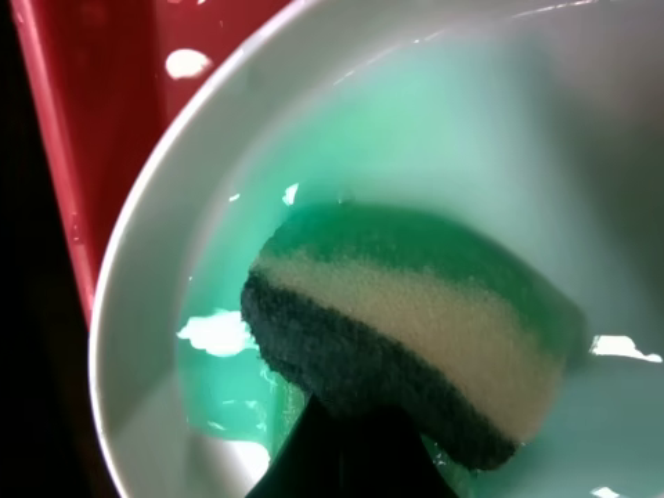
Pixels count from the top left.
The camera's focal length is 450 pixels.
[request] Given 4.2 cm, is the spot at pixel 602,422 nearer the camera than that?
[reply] nope
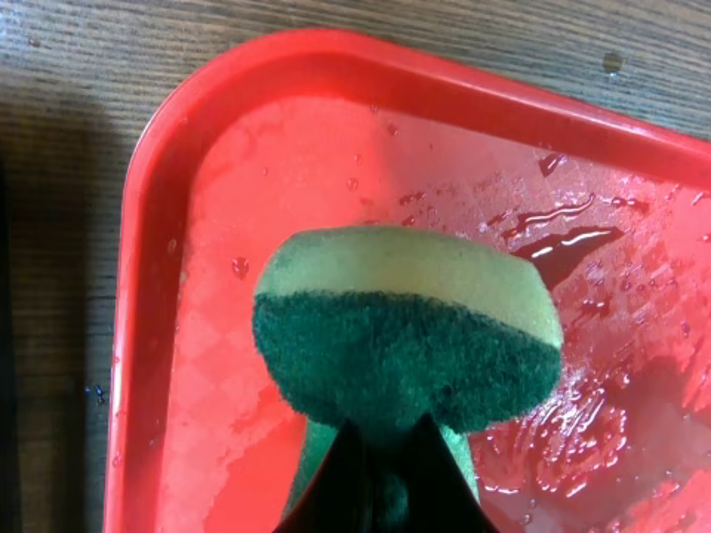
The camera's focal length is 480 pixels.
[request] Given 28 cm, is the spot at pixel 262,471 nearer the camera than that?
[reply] yep
